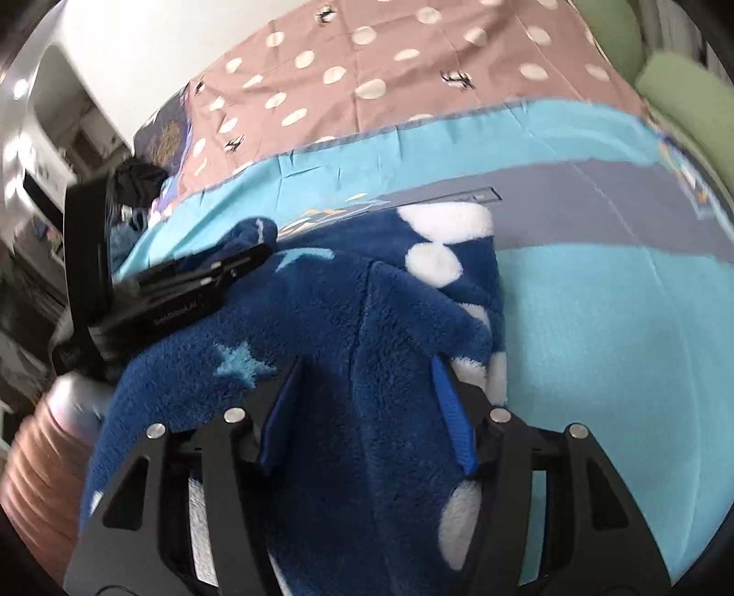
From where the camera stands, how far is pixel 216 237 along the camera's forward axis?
520 mm

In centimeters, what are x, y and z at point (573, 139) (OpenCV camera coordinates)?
(29.8, -22.0, 28.0)

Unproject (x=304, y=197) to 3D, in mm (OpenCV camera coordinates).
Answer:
(-117, -176, 497)

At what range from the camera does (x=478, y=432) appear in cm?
6.6

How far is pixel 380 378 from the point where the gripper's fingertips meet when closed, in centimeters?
2.9

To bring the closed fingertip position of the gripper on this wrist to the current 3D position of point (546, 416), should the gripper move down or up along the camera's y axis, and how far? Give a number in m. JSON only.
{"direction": "down", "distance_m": 0.025}

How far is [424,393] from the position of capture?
0.096 metres

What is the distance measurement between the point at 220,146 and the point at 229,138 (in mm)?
37

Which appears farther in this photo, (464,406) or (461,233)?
(461,233)

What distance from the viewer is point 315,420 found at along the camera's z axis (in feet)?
0.299

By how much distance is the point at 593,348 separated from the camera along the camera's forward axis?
4.57 inches

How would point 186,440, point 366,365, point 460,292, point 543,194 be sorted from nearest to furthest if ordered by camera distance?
point 186,440, point 366,365, point 460,292, point 543,194

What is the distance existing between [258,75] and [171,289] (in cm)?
96.3

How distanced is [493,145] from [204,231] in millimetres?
602

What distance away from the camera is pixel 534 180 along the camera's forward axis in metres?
0.233

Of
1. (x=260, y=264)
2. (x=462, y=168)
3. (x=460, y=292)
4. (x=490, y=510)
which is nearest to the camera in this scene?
(x=490, y=510)

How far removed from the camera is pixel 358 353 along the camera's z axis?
0.353ft

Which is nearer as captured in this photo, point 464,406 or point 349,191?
point 464,406

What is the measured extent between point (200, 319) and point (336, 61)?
0.831m

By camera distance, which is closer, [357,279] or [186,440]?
[186,440]

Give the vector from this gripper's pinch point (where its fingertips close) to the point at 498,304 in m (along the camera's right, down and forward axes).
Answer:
(0.065, -0.030, 0.002)

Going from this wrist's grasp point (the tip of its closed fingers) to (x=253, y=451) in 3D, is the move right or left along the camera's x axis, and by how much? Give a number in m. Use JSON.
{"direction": "left", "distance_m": 0.030}

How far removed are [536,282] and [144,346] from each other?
0.226 meters

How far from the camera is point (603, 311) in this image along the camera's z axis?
124 mm

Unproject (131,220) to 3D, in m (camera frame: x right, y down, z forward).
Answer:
(-0.900, -0.270, 0.767)

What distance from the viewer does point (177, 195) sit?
74.7cm

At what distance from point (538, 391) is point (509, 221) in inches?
5.15
